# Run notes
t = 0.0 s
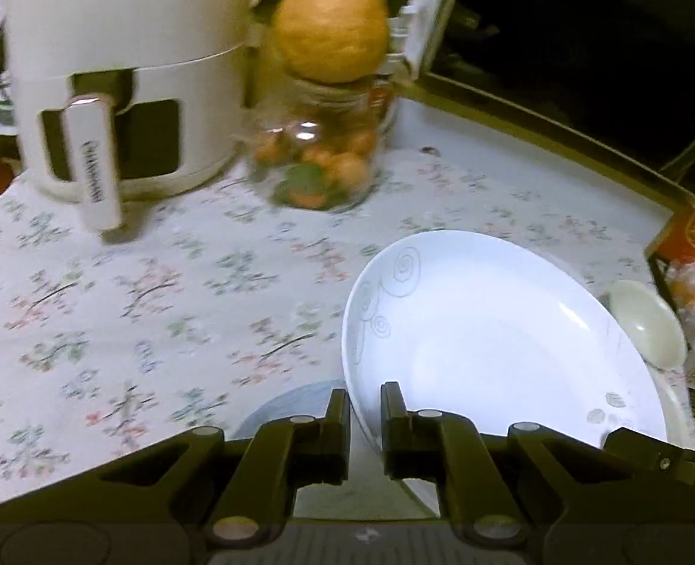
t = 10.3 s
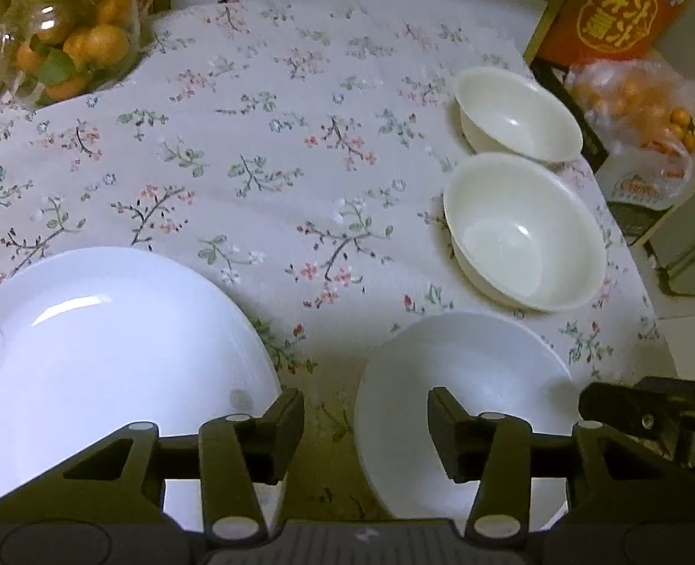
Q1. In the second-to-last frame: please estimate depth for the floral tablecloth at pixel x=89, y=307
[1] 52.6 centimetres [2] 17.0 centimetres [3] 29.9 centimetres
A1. 3

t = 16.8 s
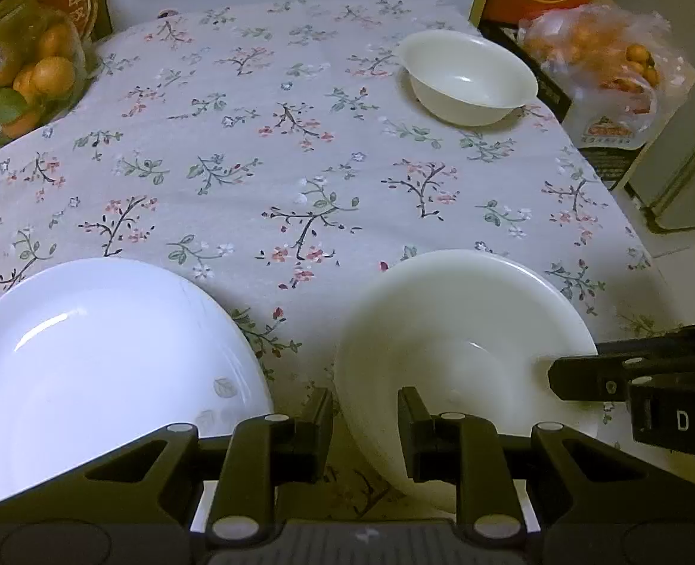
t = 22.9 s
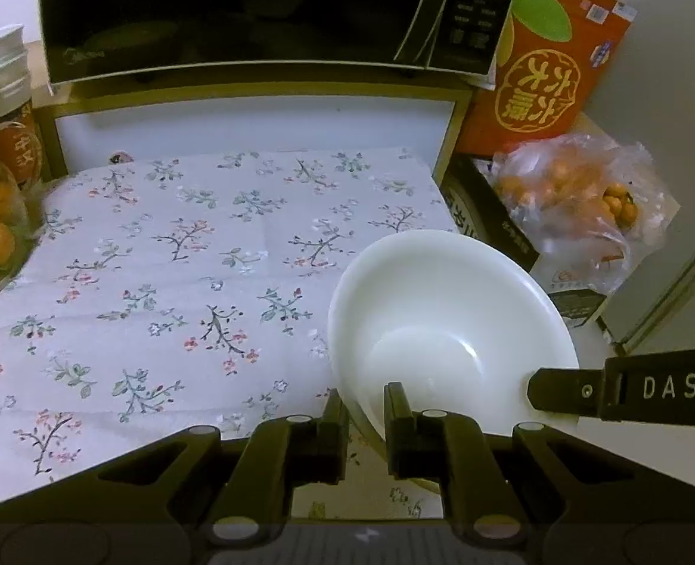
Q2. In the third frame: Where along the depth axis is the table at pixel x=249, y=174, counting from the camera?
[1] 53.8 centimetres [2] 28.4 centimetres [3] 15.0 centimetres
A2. 2

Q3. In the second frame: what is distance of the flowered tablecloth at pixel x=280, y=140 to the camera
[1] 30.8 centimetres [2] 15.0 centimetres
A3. 1

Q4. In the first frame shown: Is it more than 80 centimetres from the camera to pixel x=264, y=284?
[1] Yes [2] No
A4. 2

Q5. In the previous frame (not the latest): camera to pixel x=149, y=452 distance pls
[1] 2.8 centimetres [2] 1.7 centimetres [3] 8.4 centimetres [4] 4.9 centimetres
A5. 3

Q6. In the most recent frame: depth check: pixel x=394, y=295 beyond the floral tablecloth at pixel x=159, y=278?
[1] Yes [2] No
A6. 2

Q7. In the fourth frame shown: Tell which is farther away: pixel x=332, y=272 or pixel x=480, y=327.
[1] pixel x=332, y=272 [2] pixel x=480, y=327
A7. 1

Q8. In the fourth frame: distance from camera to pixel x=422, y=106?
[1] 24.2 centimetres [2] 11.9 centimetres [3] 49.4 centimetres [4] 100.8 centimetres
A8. 3

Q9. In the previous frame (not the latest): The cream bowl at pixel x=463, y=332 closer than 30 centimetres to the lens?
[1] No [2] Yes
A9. 2

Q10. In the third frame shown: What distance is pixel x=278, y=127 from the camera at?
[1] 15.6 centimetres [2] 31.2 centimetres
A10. 2

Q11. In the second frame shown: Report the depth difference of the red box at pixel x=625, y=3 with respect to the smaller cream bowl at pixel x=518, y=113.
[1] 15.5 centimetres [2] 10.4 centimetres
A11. 1

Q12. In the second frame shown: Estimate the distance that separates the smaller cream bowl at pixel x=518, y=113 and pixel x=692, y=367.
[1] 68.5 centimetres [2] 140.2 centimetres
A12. 1

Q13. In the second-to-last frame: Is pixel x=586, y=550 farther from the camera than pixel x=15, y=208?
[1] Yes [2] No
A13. 2

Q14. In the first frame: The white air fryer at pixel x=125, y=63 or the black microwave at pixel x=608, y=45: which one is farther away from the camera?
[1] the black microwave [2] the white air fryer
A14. 1

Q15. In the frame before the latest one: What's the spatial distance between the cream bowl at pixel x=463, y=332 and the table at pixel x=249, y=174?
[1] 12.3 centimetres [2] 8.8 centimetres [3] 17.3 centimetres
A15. 3

